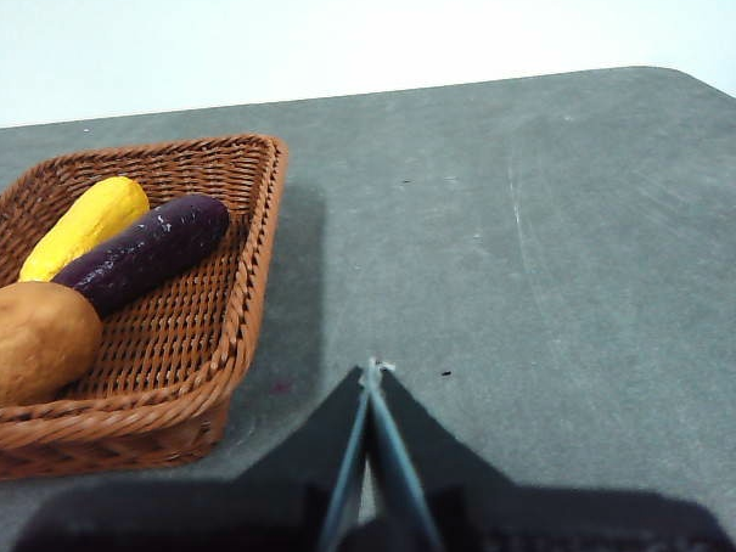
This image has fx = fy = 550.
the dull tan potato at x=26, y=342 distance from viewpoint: 25 cm
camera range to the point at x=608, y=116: 58 cm
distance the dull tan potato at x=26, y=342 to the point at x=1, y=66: 58 cm
